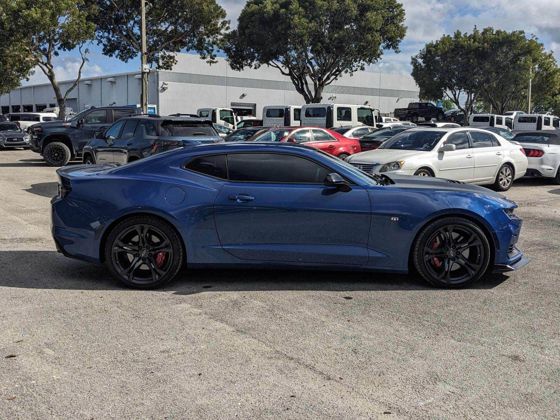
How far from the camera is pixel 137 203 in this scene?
544 cm

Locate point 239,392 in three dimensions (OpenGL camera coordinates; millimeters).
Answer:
(-241, -1098, -3439)

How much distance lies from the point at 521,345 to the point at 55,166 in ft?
58.5

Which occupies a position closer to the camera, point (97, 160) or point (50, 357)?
point (50, 357)

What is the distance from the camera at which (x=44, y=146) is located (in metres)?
19.1

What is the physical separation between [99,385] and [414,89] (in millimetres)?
70655

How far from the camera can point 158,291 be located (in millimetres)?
5500

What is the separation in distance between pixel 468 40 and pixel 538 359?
45493mm

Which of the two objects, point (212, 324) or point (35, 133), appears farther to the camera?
point (35, 133)

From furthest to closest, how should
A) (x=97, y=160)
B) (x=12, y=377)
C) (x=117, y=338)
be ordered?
(x=97, y=160)
(x=117, y=338)
(x=12, y=377)

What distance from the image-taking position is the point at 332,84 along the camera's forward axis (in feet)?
206

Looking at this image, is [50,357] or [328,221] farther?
[328,221]

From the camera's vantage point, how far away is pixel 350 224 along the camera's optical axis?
5.47m

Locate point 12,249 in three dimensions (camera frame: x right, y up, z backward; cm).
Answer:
(-335, -49, -716)

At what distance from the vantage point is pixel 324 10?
106 ft

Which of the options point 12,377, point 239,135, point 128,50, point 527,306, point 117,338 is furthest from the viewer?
point 128,50

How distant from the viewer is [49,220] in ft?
30.7

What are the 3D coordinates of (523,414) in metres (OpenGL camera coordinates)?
(1.38, -1.16, -3.23)

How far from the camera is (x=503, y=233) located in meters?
5.64

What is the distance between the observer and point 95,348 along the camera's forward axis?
13.4 feet

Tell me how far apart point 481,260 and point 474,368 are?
78.8 inches

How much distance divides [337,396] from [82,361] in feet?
5.66

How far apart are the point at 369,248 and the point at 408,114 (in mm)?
45671
